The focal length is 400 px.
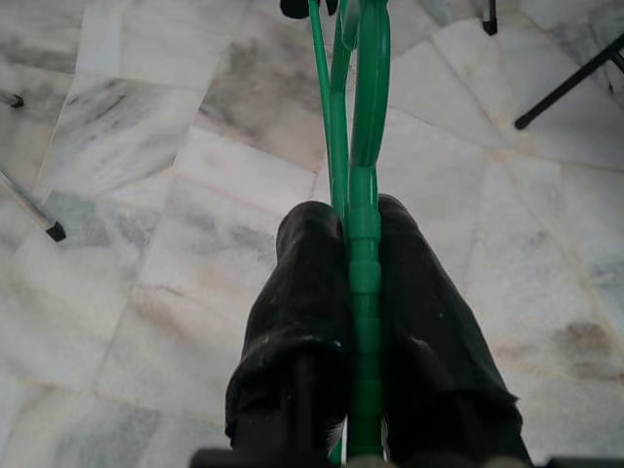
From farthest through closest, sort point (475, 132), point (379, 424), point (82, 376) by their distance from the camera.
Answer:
point (475, 132), point (82, 376), point (379, 424)

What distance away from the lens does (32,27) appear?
3.410ft

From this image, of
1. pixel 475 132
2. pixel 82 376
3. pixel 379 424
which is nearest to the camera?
pixel 379 424

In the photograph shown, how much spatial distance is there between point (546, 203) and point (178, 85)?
0.844 m

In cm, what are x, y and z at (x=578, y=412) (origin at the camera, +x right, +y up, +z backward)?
(44.5, -30.3, -65.2)

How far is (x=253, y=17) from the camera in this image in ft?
3.245

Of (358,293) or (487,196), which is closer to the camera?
(358,293)

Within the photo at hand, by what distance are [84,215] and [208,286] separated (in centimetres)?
31.8

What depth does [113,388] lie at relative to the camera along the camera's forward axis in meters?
0.678

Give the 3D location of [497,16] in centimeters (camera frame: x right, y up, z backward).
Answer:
(44.7, 51.1, -93.7)

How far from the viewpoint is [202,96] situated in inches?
35.80

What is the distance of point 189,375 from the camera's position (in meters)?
0.682

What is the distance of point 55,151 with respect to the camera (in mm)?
886

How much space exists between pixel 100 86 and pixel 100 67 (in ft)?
0.191

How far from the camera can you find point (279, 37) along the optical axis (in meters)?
0.957

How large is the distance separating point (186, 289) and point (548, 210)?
2.370ft

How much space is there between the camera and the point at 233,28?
97.9 cm

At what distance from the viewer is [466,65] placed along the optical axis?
89.4 cm

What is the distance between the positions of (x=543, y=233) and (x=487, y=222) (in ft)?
0.346

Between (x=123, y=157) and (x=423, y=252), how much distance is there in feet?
3.014

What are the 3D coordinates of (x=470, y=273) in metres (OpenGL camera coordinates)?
(0.303, -0.082, -0.747)

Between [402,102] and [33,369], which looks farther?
[402,102]
